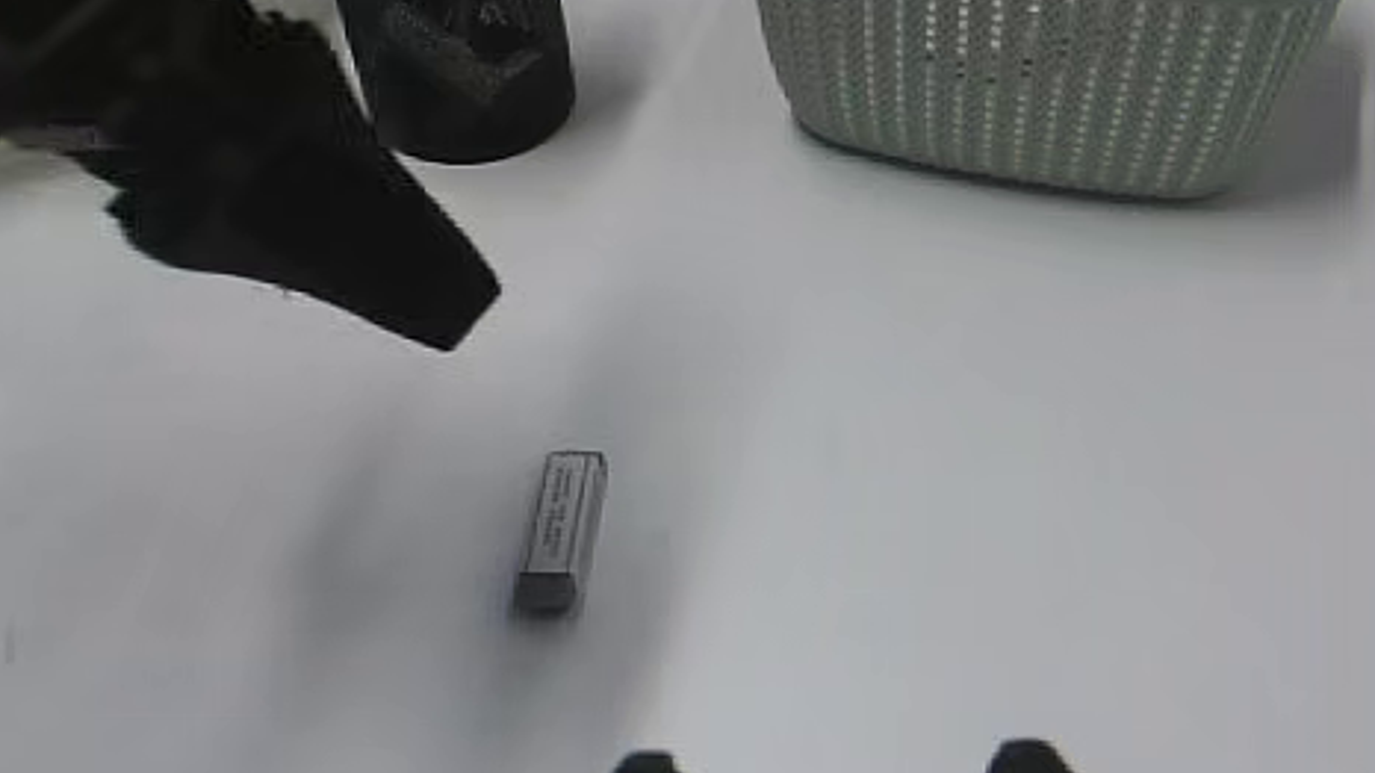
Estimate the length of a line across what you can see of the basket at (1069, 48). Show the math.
Real size: about 17.5 cm
Opposite edges: (771, 53), (1308, 53)
Size in pixels = 1308 - 771 = 537 px
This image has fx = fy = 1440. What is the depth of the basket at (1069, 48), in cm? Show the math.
Depth = focal length * real size / size in pixels = 1440 * 17.5 / 537 = 46.9 cm
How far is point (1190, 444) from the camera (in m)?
0.43
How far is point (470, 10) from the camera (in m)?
0.48
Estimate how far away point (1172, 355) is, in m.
0.46
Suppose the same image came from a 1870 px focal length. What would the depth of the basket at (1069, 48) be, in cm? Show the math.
Depth = focal length * real size / size in pixels = 1870 * 17.5 / 537 = 60.9 cm
